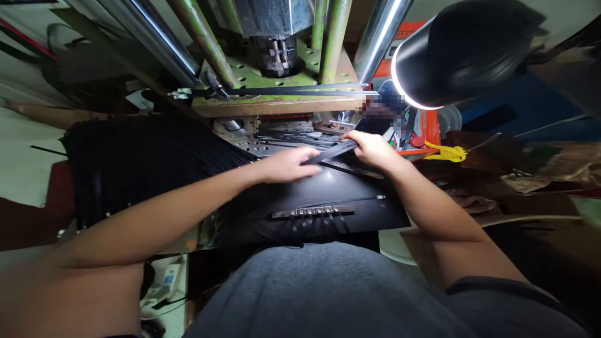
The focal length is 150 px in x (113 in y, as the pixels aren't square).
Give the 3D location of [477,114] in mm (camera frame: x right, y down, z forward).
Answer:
(1108, -454, 948)

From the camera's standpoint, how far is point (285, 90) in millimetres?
227

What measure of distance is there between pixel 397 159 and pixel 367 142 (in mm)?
63

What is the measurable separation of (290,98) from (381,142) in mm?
186

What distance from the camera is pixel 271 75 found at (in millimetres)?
272

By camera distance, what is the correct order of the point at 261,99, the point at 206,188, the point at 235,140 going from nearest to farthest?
the point at 206,188 < the point at 261,99 < the point at 235,140

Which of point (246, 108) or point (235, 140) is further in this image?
point (235, 140)

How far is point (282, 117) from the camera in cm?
38.6

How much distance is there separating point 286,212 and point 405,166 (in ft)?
0.85

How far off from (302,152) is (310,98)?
110mm

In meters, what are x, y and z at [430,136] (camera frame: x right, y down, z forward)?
(0.398, -0.129, 0.470)

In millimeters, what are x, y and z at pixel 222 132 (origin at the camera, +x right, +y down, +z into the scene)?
(-242, -130, 419)

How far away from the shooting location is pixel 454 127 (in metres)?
0.96

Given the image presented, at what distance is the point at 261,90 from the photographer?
0.745 feet

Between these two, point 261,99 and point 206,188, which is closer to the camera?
point 206,188

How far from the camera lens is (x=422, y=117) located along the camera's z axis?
0.47 metres

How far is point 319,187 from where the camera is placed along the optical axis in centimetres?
35.4

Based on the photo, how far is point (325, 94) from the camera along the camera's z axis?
0.23 metres

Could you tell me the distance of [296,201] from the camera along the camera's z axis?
33.6 centimetres

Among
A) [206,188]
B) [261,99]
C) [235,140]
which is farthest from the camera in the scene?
[235,140]

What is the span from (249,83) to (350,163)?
28.9 centimetres

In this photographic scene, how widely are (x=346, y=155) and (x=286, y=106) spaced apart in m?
0.21

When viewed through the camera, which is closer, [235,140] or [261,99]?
[261,99]
